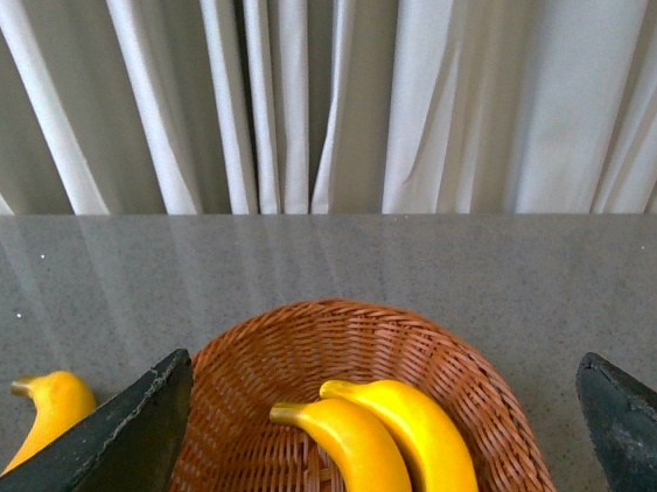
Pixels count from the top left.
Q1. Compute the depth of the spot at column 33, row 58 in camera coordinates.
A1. 55.1 centimeters

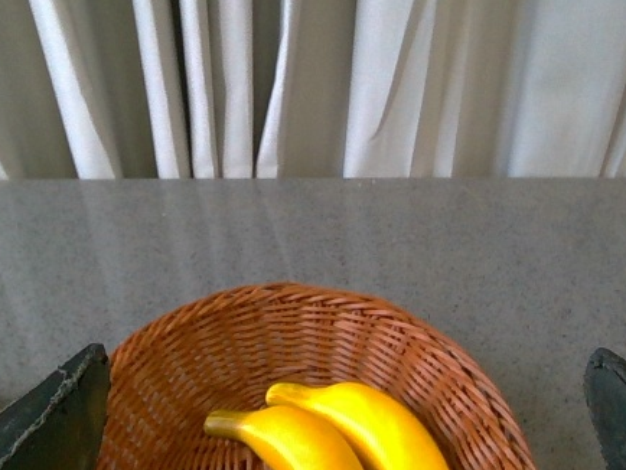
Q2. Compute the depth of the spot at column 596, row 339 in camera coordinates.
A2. 43.0 centimeters

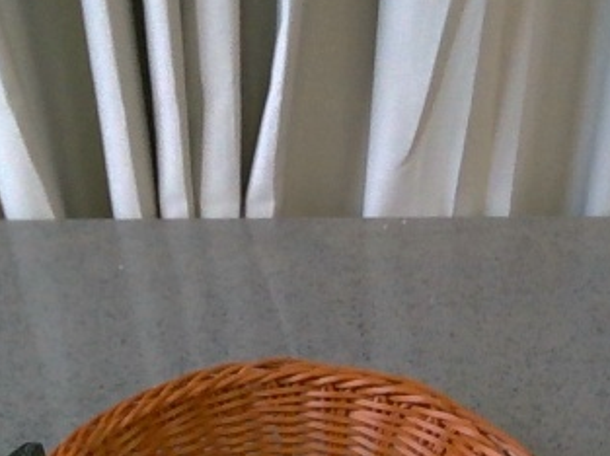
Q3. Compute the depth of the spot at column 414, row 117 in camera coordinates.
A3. 57.5 centimeters

